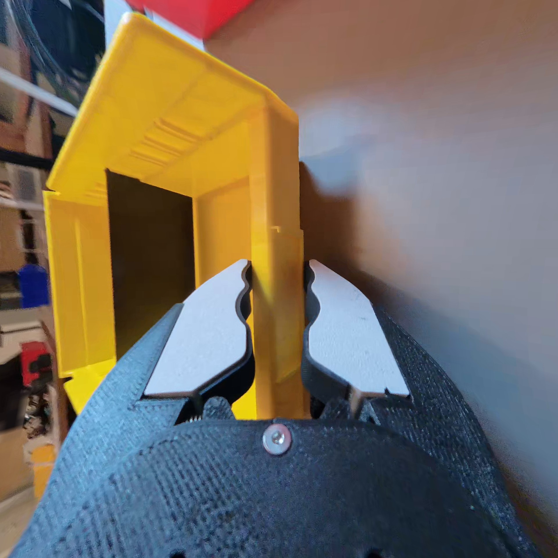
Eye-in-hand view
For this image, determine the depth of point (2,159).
0.84 meters

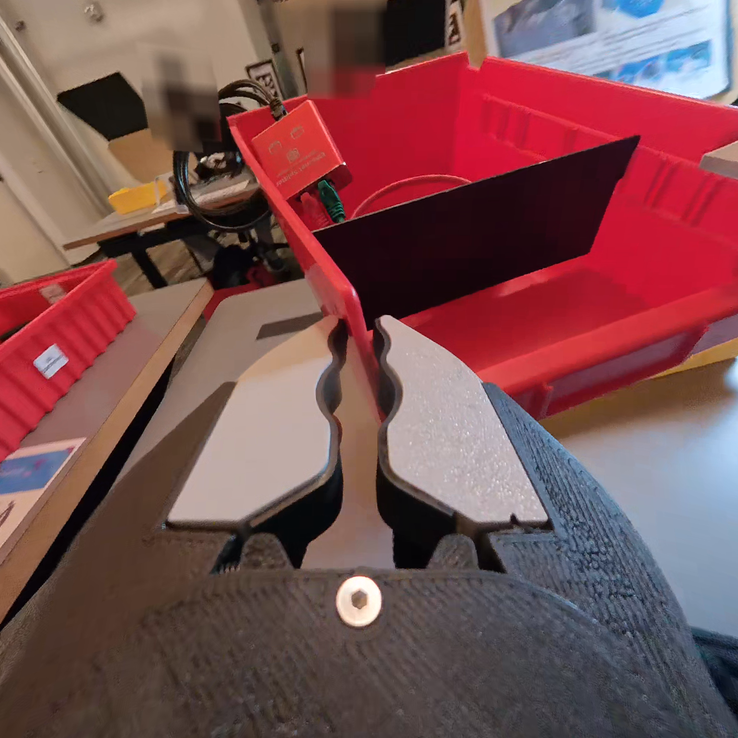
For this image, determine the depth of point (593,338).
0.15 meters

